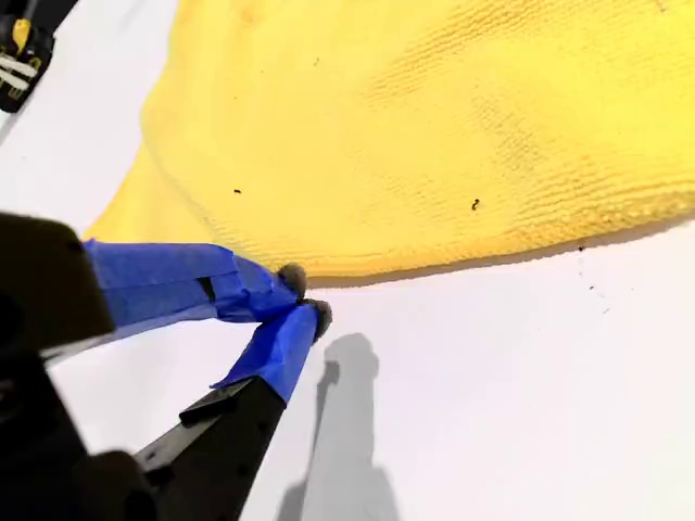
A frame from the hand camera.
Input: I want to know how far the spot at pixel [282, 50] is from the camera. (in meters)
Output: The depth is 0.247 metres.
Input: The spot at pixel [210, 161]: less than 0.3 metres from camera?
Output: yes
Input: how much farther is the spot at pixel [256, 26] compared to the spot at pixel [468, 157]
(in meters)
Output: Estimated 0.119 metres.
